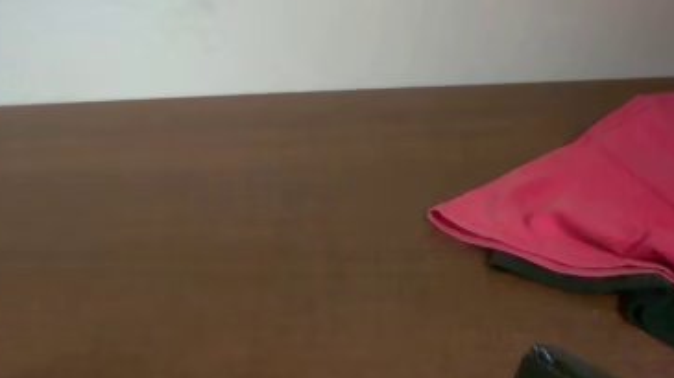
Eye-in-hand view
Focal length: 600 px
[request] How much distance separates the camera from the point at (x=320, y=141)?
a: 0.82 m
b: 0.52 m
c: 1.30 m
[reply] b: 0.52 m
[request] In the actual world, the point at (x=355, y=185) is how far from the point at (x=320, y=141)?
a: 0.04 m
b: 0.08 m
[reply] b: 0.08 m
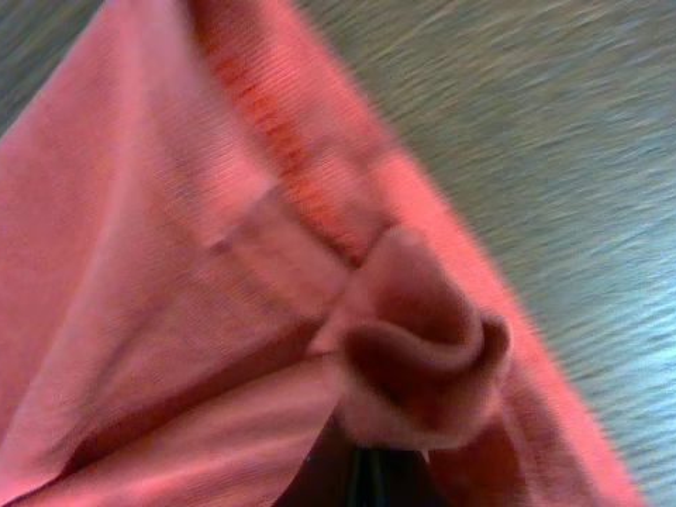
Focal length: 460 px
[request] How much distance separates the camera from the point at (x=166, y=26)?
a: 0.17 m
b: 0.31 m
c: 0.09 m
d: 0.05 m
[reply] c: 0.09 m
[request] In the actual world, the point at (x=127, y=289) is how far from the point at (x=302, y=258)?
a: 0.04 m
b: 0.02 m
c: 0.01 m
[reply] a: 0.04 m
